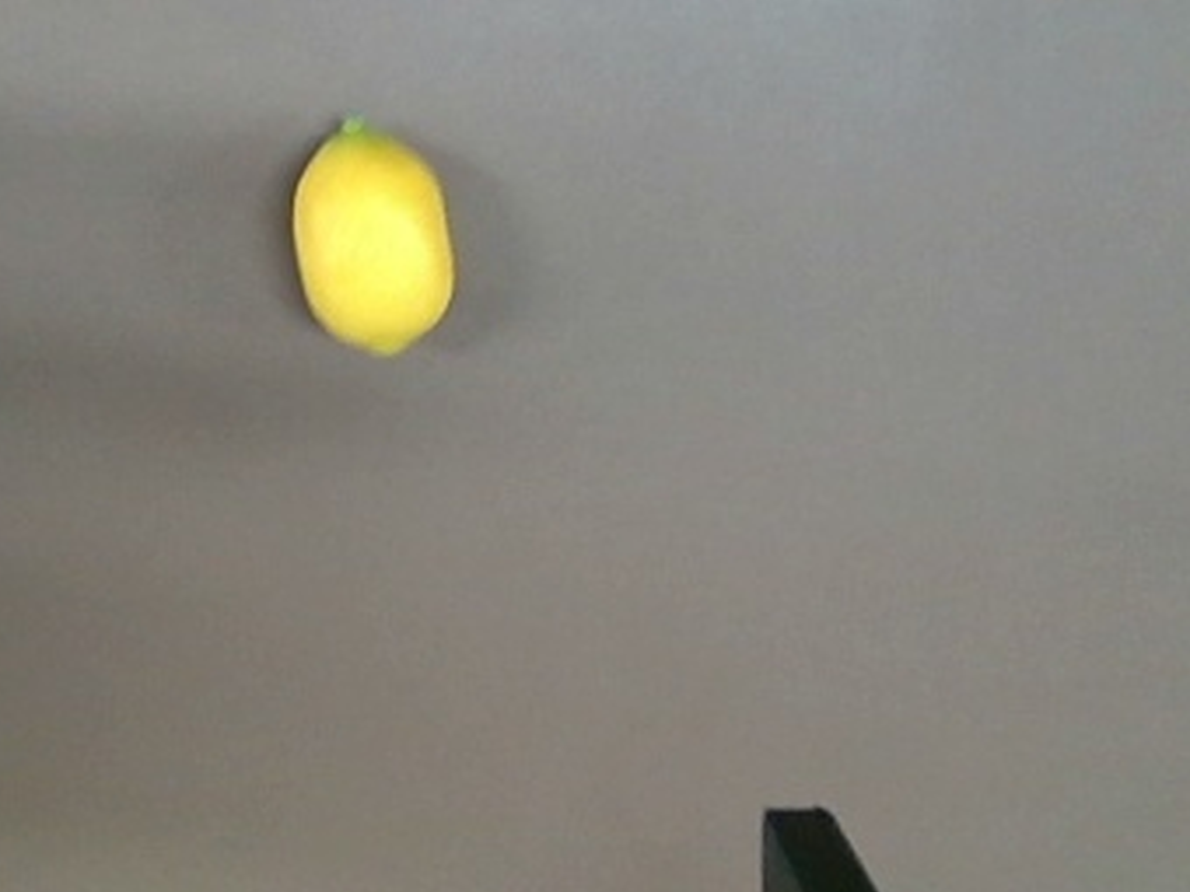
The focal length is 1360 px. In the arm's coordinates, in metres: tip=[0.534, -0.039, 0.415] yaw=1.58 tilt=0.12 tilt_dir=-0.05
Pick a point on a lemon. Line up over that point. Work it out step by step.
Lemon: pixel (372, 246)
Spot straight below the gripper: (424, 273)
Gap right in the picture ~ -0.019 m
Gap up in the picture ~ 0.011 m
Picture right, in the arm's axes = (cos(yaw), sin(yaw)) = (cos(1.58), sin(1.58)) = (-0.009, 1.000)
Picture up, in the arm's axes = (-sin(yaw), cos(yaw)) = (-1.000, -0.009)
Move = gap right * picture right + gap up * picture up = -0.019 * (-0.009, 1.000) + 0.011 * (-1.000, -0.009) = (-0.011, -0.019) m
Target = tip + move = (0.534, -0.039) + (-0.011, -0.019) = (0.523, -0.058) m
Distance to move = sqrt((-0.011)**2 + (-0.019)**2) = 0.022 m
Lined up already (within 0.02 m)? 0.022 >= 0.02, so no
